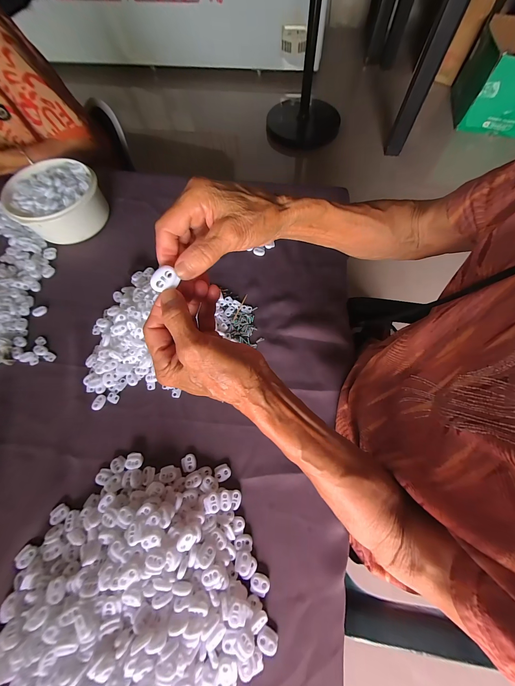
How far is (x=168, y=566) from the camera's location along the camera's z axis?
0.30m

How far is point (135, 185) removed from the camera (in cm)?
55.3

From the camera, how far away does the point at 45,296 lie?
1.509ft

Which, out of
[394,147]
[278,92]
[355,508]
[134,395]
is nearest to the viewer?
[355,508]

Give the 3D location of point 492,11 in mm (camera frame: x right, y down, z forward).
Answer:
(1146, -1621, 1085)

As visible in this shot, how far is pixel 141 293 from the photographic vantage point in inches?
16.81

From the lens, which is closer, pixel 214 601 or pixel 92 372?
pixel 214 601

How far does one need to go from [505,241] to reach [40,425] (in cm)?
58.6

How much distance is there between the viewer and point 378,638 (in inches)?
12.06

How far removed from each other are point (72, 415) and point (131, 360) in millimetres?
108

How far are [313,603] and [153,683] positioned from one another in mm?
170

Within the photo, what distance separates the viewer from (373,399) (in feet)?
1.09

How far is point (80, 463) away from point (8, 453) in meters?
0.10

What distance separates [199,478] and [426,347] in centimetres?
32.0

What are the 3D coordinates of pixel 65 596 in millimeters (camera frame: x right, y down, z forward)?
(-206, 271, 301)

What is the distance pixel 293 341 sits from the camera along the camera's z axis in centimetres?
41.9

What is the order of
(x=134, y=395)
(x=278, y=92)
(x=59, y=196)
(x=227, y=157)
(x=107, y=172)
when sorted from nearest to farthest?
(x=134, y=395) → (x=59, y=196) → (x=107, y=172) → (x=278, y=92) → (x=227, y=157)

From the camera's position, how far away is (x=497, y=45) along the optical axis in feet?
3.68

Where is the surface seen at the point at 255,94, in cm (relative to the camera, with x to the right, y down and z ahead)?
(-0.6, -164.4, 155.0)

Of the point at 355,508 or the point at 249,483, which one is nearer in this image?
the point at 355,508

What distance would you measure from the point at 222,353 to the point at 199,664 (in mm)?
333

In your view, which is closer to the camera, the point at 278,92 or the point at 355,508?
the point at 355,508

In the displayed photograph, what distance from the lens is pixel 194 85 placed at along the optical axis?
1521 mm
